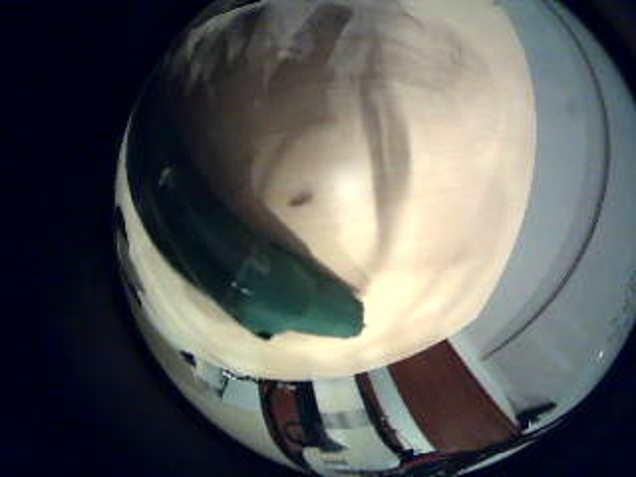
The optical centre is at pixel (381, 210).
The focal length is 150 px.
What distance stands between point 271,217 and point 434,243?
0.09 meters

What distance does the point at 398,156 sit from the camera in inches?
2.42

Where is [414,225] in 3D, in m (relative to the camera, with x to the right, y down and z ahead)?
(0.017, 0.008, 0.080)

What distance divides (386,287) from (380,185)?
2.67 inches

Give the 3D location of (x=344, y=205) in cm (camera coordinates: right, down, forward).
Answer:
(-1.6, -0.2, 6.0)

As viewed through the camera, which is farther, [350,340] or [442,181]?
[350,340]

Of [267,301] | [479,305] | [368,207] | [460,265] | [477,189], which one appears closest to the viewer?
[267,301]

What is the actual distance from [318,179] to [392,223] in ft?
0.13

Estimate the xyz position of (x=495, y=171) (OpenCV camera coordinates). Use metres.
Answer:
(0.084, -0.028, 0.092)

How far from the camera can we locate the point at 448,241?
9.7cm

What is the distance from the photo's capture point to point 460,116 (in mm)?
65

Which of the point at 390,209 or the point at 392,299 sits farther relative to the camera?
the point at 392,299

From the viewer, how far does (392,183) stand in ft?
0.21

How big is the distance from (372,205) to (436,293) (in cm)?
11.0

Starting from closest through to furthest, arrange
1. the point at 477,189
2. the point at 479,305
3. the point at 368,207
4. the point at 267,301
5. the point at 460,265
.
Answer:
1. the point at 267,301
2. the point at 368,207
3. the point at 477,189
4. the point at 460,265
5. the point at 479,305

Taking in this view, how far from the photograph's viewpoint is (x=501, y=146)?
87mm

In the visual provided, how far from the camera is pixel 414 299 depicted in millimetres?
111

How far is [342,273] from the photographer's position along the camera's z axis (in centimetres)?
7.3

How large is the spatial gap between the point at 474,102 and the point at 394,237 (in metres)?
0.09

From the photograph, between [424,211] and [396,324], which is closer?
[424,211]

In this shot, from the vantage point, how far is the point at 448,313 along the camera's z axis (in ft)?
0.52

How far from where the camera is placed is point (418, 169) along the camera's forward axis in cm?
6.8

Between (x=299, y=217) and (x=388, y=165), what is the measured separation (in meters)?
0.04
